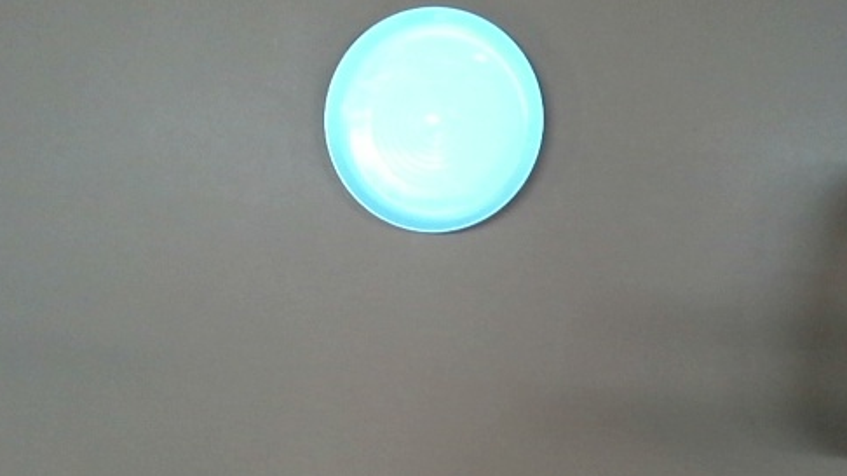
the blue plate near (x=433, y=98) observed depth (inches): 23
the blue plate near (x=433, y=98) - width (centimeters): 18
